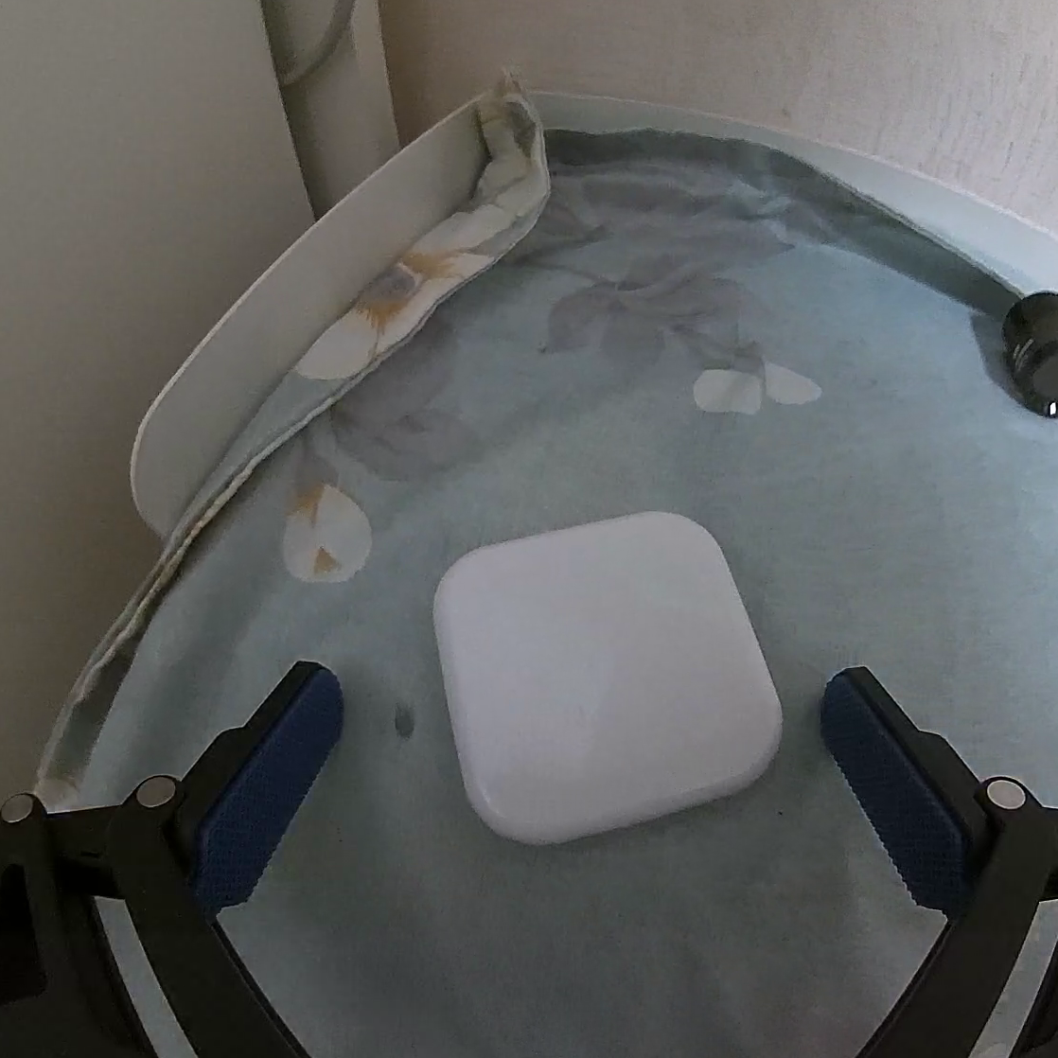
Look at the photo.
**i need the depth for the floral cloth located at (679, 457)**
Roughly 14.6 cm from the viewpoint.

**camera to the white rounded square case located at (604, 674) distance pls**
Depth: 11.1 cm.

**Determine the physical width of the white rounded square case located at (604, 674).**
Best guess: 6.4 cm.

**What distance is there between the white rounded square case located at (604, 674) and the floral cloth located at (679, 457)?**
About 6.1 cm.

